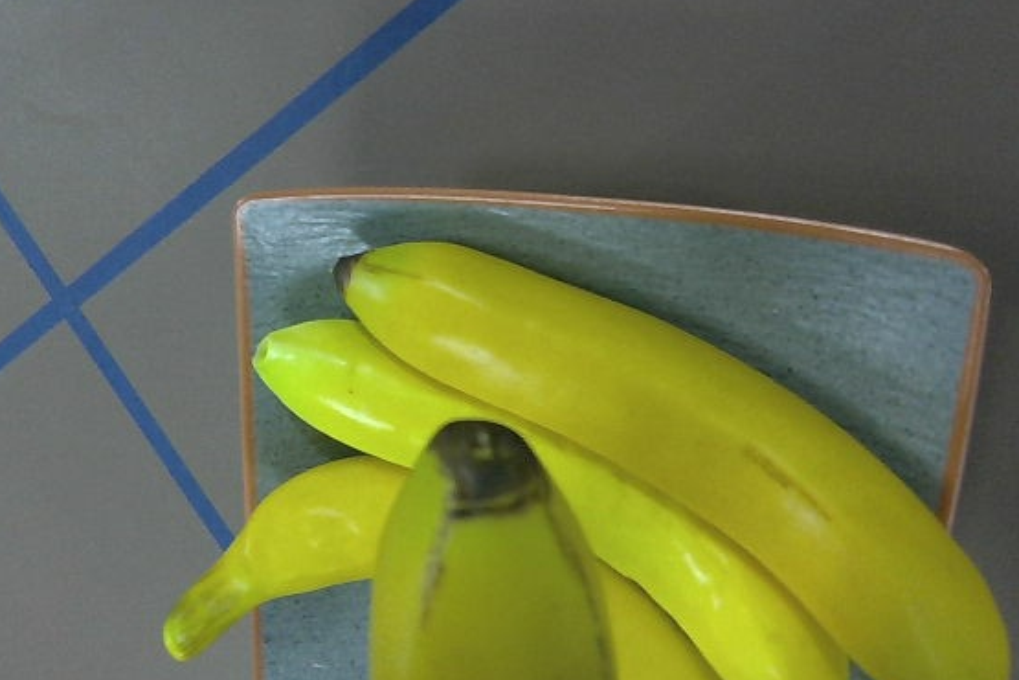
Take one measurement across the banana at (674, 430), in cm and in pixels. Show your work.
True size ≈ 18.1 cm
Edges: (411, 243), (1008, 668)
Size in pixels = √((1008 − 411)² + (668 − 243)²) = 733 px
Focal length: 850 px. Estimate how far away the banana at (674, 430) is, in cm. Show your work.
Distance = focal length × true size / size in pixels = 850 × 18.1 / 733 = 21.0 cm
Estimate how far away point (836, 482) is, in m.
0.216
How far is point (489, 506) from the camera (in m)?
0.156
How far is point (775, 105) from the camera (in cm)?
26.8
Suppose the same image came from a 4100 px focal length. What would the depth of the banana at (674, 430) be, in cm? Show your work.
Distance = focal length × true size / size in pixels = 4100 × 18.1 / 733 = 101.2 cm
